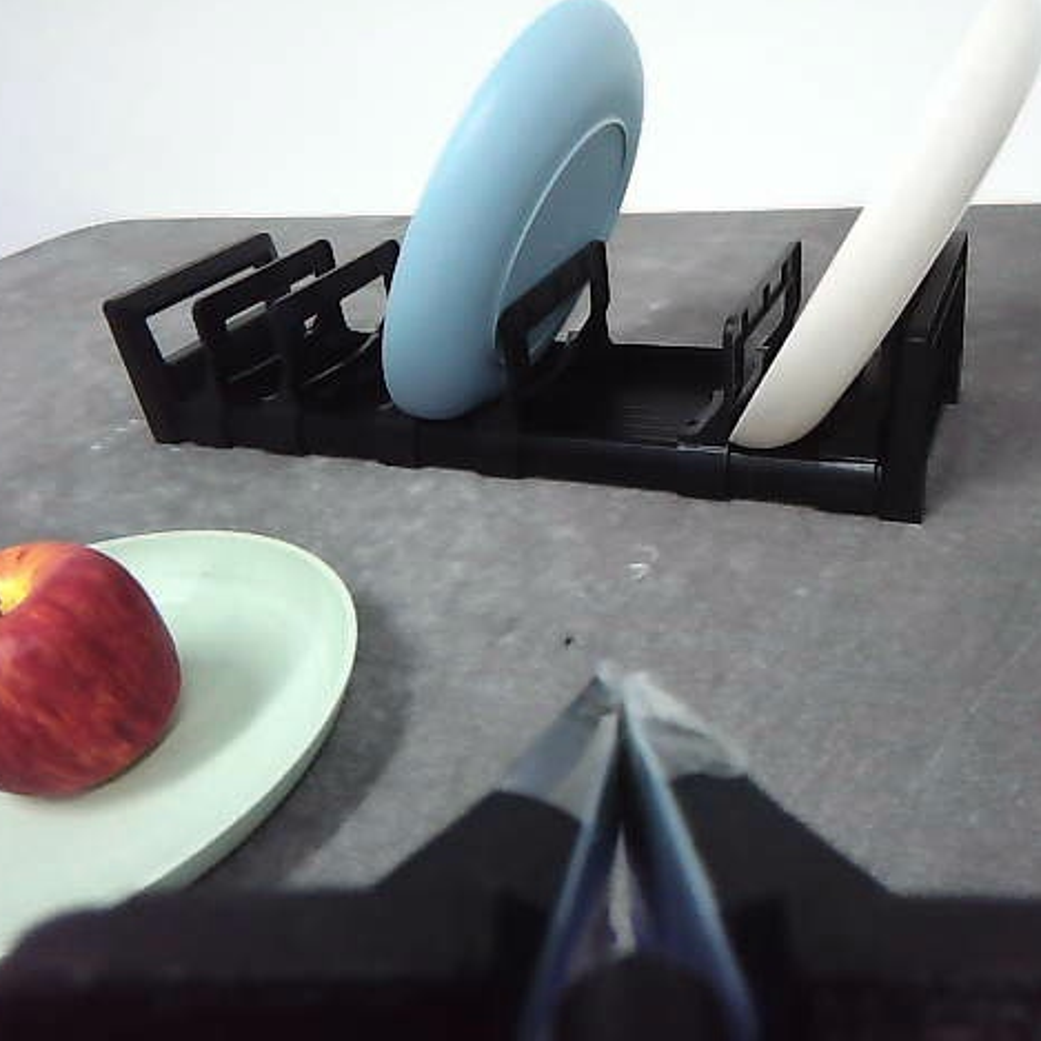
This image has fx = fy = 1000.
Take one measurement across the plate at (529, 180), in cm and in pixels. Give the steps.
True size ≈ 18.0 cm
Edges: (401, 409), (623, 22)
Size in pixels = √((623 - 401)² + (409 - 22)²) = 446 px
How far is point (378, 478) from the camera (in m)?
0.47
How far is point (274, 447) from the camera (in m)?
0.51
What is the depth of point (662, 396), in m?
0.51
